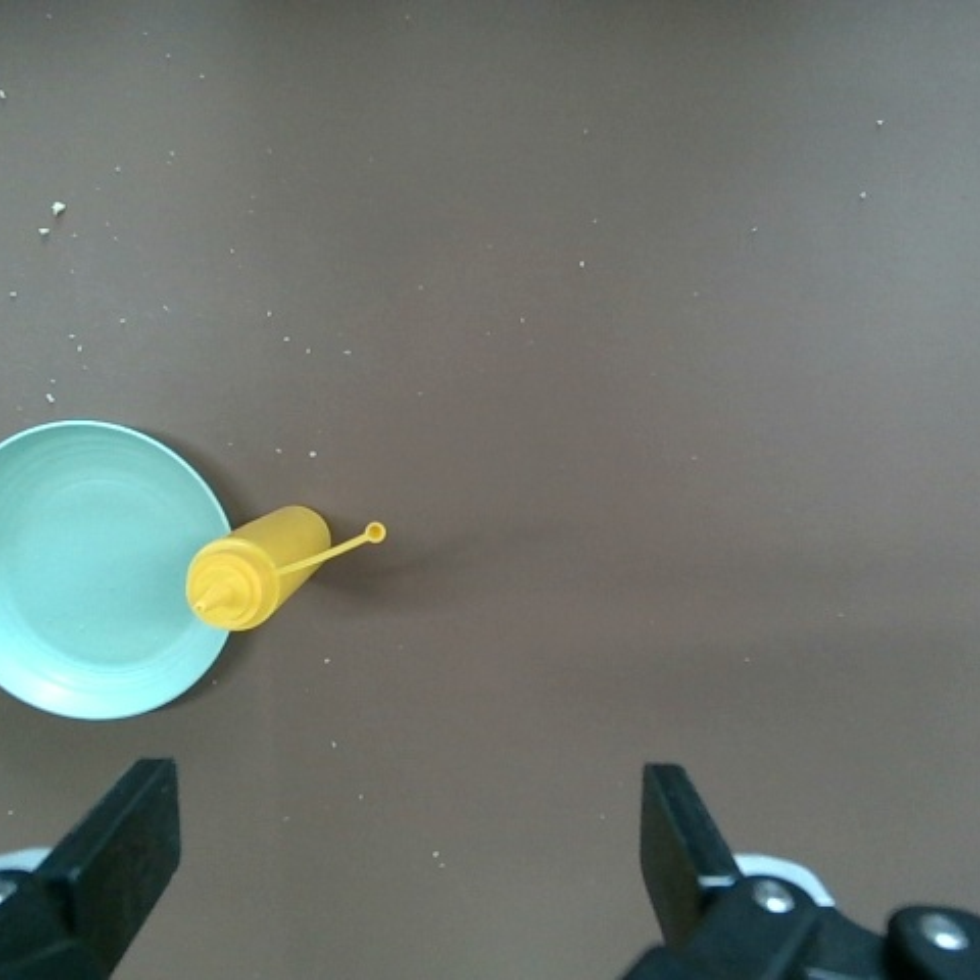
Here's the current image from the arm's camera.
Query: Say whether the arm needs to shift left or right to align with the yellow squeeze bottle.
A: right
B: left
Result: B
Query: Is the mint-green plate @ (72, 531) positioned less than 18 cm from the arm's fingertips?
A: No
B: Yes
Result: A
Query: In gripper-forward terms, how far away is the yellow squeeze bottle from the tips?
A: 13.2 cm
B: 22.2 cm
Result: B
